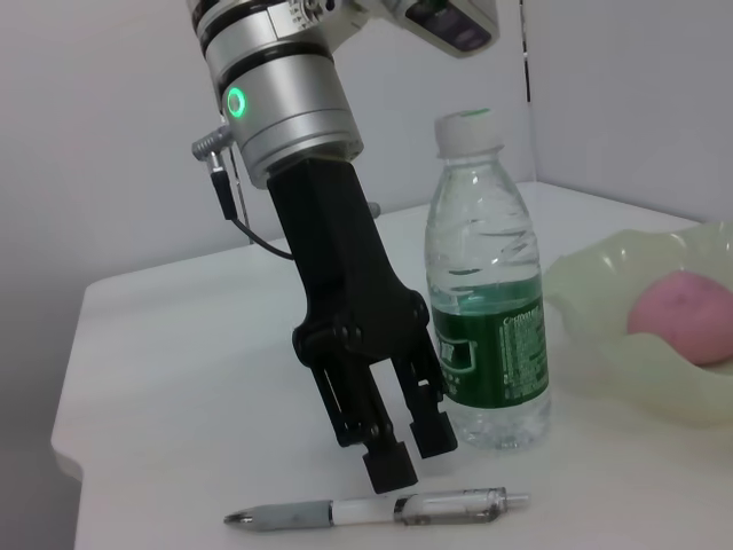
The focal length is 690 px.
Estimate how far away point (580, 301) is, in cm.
45.5
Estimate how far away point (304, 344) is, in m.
0.31
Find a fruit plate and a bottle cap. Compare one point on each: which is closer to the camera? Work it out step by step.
Fruit plate: pixel (593, 285), depth ≈ 47.9 cm
Bottle cap: pixel (466, 132), depth ≈ 32.9 cm
Compare the depths: 32.9 < 47.9
Closer to the camera: bottle cap
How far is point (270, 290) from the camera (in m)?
0.70
